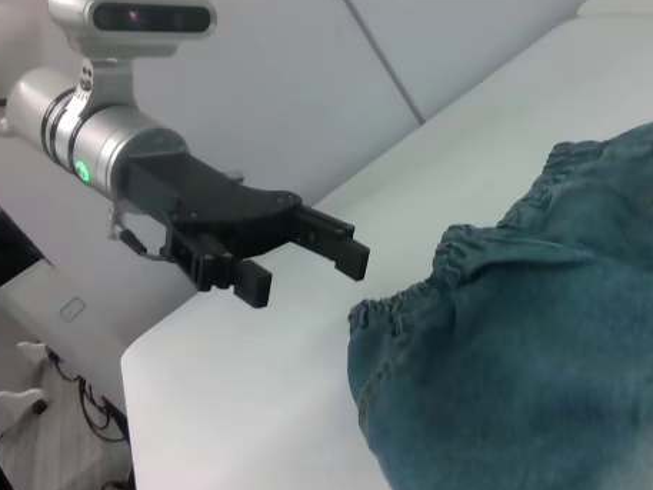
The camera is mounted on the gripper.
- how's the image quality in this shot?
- bright but a bit soft and hazy
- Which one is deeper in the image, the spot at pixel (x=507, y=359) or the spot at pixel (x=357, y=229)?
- The spot at pixel (x=357, y=229) is further away.
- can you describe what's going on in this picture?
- a silver robot arm with a black two-finger gripper reaches in over a white table. a piece of blue denim clothing with a gathered elastic edge lies on the table to the right. there's a pale wall behind, and some cables on the floor at the lower left.
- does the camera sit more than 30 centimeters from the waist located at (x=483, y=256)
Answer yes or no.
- yes
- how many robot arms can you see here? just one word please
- one
